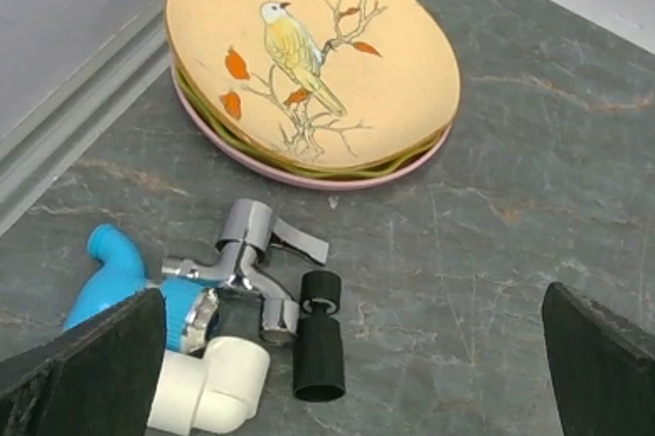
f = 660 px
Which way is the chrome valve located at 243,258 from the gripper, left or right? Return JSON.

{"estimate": "left"}

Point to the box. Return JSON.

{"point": null}

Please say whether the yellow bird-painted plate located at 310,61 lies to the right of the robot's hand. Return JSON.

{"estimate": false}

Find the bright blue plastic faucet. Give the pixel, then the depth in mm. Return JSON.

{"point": [113, 287], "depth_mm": 338}

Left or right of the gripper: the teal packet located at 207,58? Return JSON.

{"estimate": null}

